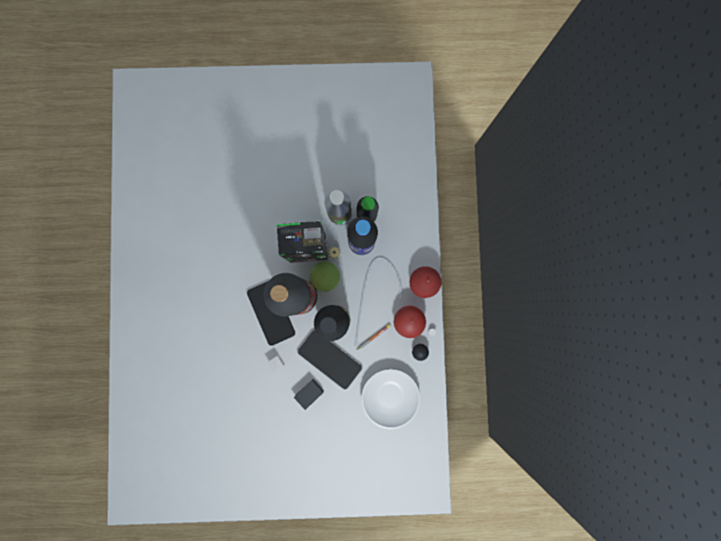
Taking depth into account, what's the distance between the bowl seen at x=390, y=399 and the spot at x=291, y=328?
(A) 14.4 cm (B) 30.3 cm
(B) 30.3 cm

what is distance of the ball seen at x=420, y=352 to the camera
(A) 201.4 cm (B) 375.5 cm (C) 108.0 cm
(C) 108.0 cm

i need the depth for the bottle seen at x=338, y=206
(A) 58.9 cm (B) 99.6 cm (C) 168.4 cm (D) 284.8 cm
(B) 99.6 cm

What depth would a depth sensor at the camera report for the bowl seen at x=390, y=399?
(A) 170.3 cm (B) 110.8 cm
(B) 110.8 cm

Please identify which of the spot at x=45, y=96 and the spot at x=620, y=507 is nearest the camera.
(A) the spot at x=620, y=507 (B) the spot at x=45, y=96
(A) the spot at x=620, y=507

What's the as-the-crow-flies distance from the bottle seen at x=338, y=206 to the ball seen at x=420, y=352?
(A) 40.0 cm (B) 21.0 cm
(A) 40.0 cm

What distance is the spot at x=414, y=384 from the camera at?
(A) 485.2 cm (B) 1029.2 cm (C) 228.8 cm (D) 107.8 cm
(D) 107.8 cm

Is the distance from the camera to the spot at x=291, y=328 smaller than the distance from the camera to the spot at x=714, y=79?
(A) Yes (B) No
(B) No

